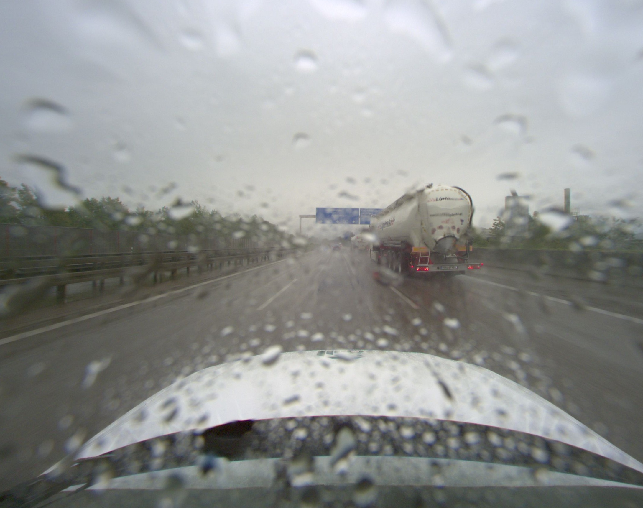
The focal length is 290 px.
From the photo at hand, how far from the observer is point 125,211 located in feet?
131

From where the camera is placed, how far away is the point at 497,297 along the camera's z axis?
9.36 m

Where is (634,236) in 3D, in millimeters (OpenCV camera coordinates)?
(18855, -1050, 16141)

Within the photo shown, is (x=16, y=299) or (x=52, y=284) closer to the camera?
(x=52, y=284)

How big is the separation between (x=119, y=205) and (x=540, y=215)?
52292 mm

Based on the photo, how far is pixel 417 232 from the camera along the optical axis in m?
9.92

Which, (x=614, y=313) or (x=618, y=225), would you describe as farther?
(x=618, y=225)

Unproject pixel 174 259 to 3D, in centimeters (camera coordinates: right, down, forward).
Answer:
(-822, 25, 1659)

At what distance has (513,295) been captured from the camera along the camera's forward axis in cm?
767

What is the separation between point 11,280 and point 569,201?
304 ft

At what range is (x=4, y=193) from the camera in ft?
91.9

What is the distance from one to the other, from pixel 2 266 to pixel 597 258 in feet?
60.0

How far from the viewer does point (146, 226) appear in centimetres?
4591

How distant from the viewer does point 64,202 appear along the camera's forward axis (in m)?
33.3

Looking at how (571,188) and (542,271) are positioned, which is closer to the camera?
(542,271)

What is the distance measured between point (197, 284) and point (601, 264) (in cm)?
1540

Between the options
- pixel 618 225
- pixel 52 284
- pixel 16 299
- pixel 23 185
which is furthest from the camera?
pixel 23 185

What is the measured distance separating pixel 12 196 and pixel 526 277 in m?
41.1

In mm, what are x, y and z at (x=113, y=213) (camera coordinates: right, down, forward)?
(-26807, -5242, 38367)

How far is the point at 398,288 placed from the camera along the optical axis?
9855mm

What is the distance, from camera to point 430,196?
31.4ft

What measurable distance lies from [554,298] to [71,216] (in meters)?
44.5

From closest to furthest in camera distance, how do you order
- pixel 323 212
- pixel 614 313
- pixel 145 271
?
pixel 614 313 < pixel 145 271 < pixel 323 212
